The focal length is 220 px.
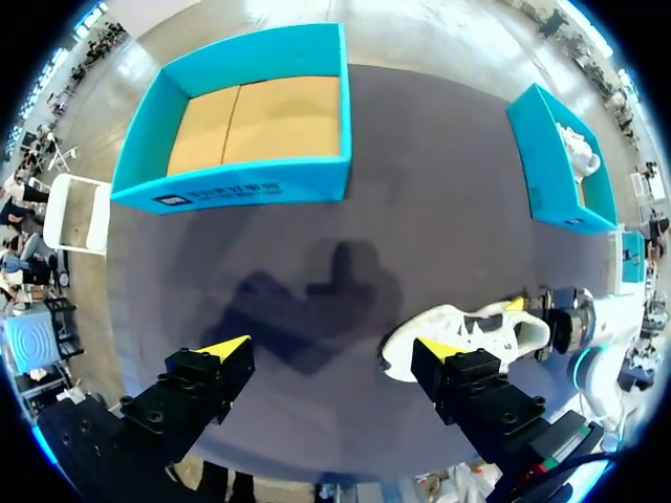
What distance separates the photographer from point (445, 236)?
1.094 ft

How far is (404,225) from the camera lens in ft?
1.097

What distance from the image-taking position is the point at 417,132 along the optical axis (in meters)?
0.339

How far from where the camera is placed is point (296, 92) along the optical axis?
13.35 inches

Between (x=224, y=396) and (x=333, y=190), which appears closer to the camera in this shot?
(x=224, y=396)

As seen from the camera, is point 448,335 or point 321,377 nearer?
point 448,335

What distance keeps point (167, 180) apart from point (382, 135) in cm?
33.8

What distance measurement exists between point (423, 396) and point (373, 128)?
1.619 feet

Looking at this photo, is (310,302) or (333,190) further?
(310,302)

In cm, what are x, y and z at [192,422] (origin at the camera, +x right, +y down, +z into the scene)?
(-4.4, 5.1, 4.3)

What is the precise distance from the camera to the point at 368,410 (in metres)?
0.327

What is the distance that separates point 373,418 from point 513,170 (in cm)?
58.0

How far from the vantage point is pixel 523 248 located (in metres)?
0.331

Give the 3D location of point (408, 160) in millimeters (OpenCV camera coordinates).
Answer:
(126, -163, 337)

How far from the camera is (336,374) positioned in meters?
0.330

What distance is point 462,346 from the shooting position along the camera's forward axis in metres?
0.256

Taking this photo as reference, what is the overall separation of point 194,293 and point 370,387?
13.68 inches
